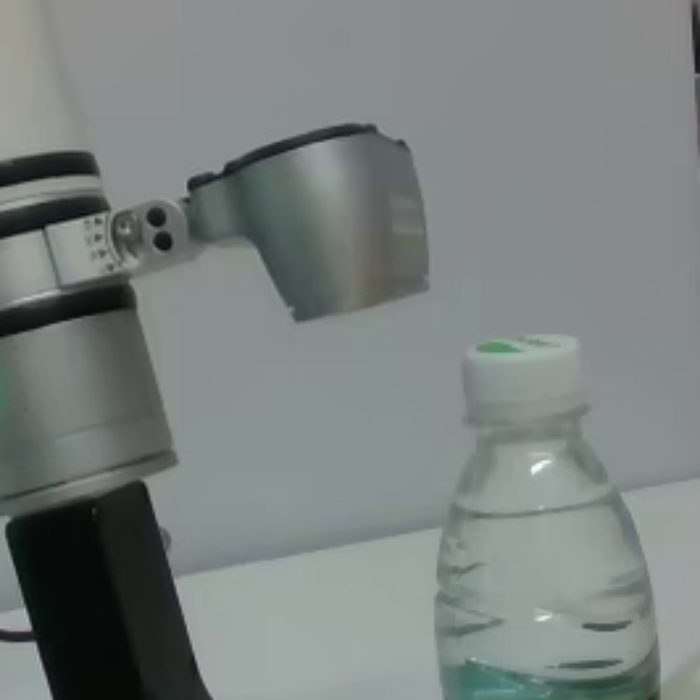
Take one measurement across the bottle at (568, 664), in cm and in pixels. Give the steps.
True size ≈ 5.7 cm
Endpoints: (443, 676), (655, 657)
Apparent size = √((655 - 443)² + (676 - 657)²) = 213 px
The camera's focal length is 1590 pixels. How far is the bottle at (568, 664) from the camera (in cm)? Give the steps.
Depth = focal length · true size / apparent size = 1590 · 5.7 / 213 = 42.5 cm
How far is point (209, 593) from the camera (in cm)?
84.6
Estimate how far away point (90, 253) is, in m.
0.38
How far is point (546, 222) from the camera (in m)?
0.90
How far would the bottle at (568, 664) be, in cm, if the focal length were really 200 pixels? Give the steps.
Depth = focal length · true size / apparent size = 200 · 5.7 / 213 = 5.4 cm
